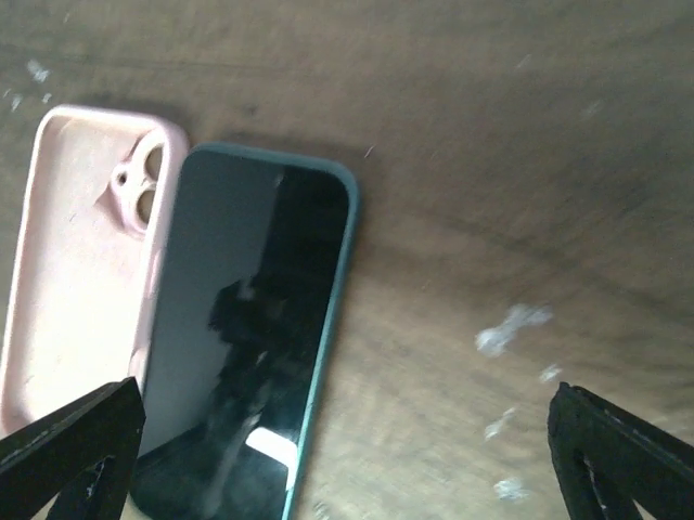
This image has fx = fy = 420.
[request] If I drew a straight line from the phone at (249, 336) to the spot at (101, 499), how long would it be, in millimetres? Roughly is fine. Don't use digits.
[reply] Seventy-one millimetres.
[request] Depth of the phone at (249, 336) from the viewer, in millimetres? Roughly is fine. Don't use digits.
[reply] One hundred forty-eight millimetres.
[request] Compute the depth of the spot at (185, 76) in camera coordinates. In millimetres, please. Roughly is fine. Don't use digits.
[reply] One hundred sixty-eight millimetres.
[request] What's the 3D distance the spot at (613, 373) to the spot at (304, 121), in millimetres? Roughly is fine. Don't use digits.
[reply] One hundred twenty-four millimetres.
